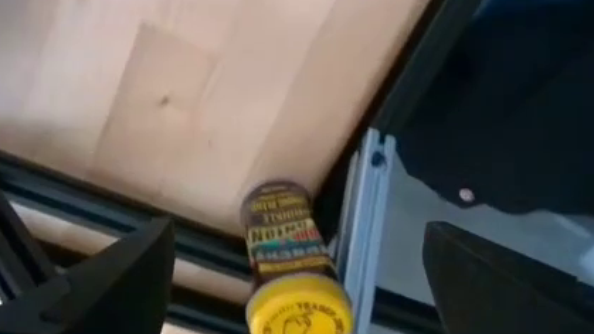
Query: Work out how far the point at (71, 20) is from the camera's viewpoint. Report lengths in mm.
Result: 240
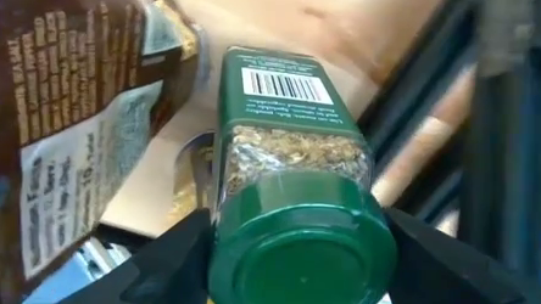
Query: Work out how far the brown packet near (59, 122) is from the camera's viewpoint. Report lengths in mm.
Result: 89
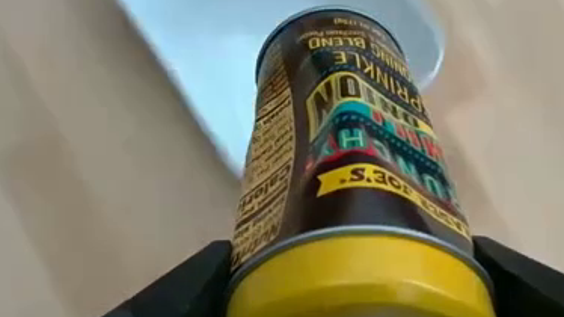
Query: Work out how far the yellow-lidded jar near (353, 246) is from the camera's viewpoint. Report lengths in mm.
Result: 72
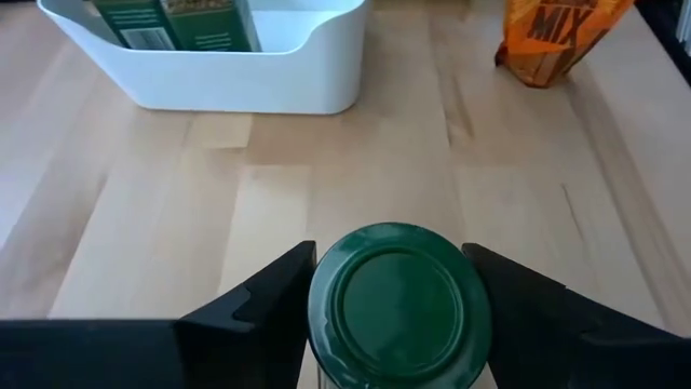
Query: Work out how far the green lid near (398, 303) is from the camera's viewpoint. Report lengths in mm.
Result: 82
